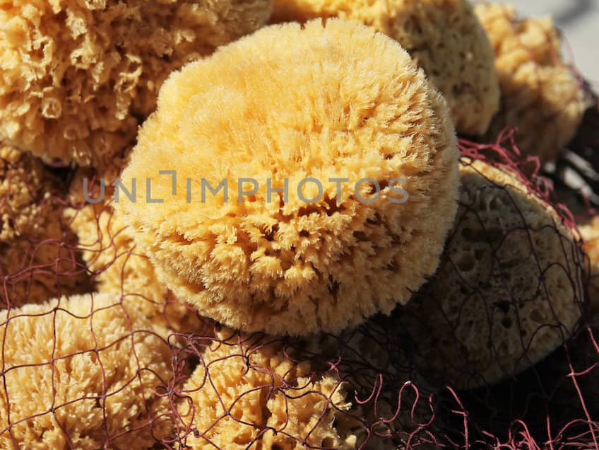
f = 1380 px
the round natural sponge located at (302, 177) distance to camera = 55 cm
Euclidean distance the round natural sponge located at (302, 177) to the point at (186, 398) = 13 cm
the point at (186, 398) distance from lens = 61 cm
